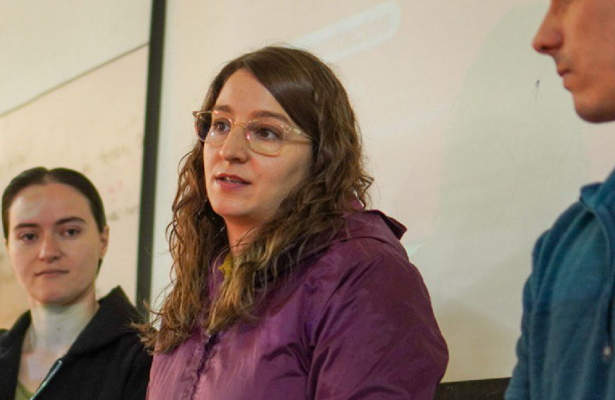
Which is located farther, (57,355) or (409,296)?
(57,355)

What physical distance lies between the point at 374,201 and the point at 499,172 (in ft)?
1.18

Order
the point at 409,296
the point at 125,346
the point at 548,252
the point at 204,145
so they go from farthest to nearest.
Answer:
the point at 125,346, the point at 204,145, the point at 409,296, the point at 548,252

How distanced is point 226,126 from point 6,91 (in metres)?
2.05

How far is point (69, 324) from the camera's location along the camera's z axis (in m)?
2.51

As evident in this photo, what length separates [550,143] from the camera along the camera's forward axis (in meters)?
1.92

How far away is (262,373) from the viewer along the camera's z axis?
1566 mm

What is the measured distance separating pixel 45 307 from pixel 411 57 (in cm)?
102

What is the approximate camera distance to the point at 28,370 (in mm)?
2494

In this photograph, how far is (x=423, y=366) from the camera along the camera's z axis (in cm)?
154

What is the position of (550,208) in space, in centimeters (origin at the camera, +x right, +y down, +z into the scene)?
(42, 1, 191)

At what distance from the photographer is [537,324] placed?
1.18 m

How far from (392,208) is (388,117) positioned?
0.19m

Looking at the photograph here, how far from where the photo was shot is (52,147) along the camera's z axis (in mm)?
3436

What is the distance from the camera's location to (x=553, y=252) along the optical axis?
1195mm

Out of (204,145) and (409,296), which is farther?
(204,145)

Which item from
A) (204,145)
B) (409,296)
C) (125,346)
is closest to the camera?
(409,296)

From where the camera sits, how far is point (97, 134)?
324cm

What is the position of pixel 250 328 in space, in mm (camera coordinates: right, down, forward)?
(-86, 193, 1639)

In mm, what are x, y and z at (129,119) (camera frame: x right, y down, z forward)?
(-507, -230, 3115)

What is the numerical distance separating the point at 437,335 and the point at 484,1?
2.56 feet

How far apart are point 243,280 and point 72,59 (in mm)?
1914

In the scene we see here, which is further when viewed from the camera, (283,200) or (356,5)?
(356,5)
